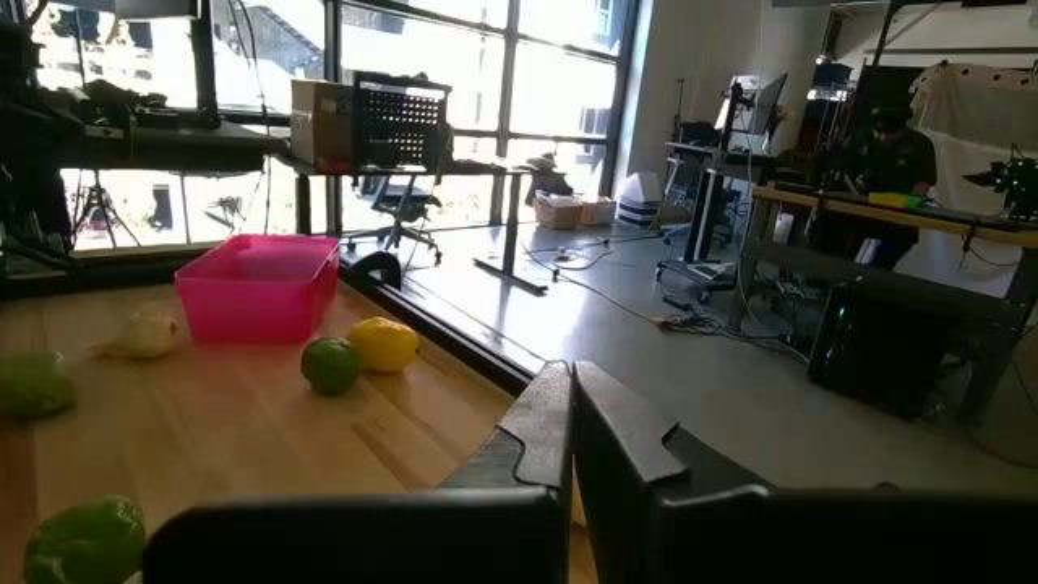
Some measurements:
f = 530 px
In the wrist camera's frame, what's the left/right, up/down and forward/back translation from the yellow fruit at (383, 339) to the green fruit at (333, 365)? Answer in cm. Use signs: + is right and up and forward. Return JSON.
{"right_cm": -3.2, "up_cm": -1.8, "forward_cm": -3.7}

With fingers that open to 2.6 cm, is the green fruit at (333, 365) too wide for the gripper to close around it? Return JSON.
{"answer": true}

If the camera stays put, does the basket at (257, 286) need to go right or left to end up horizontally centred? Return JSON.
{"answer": "right"}

